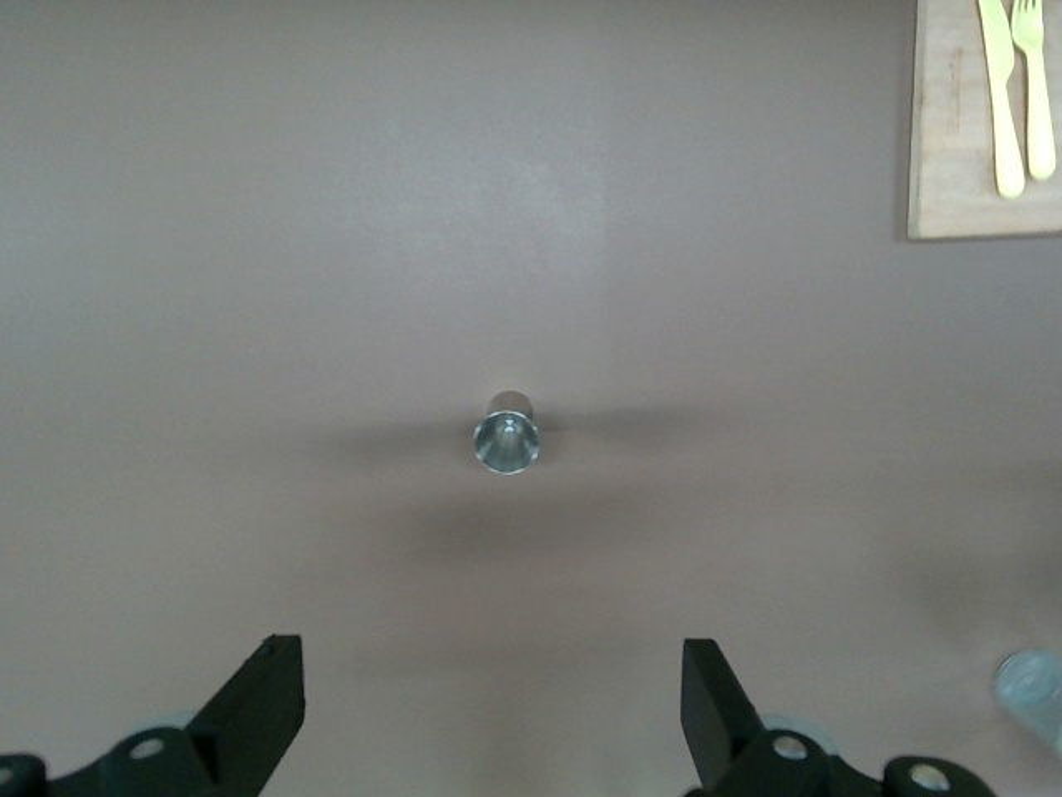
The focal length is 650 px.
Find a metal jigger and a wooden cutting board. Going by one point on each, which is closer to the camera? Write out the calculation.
Metal jigger: at (506, 435), depth ≈ 48.7 cm
Wooden cutting board: at (956, 203), depth ≈ 54.9 cm
Comparison: 48.7 < 54.9
Closer: metal jigger
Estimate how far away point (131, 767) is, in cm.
9.9
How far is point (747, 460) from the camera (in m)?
0.605
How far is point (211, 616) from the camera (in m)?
0.614
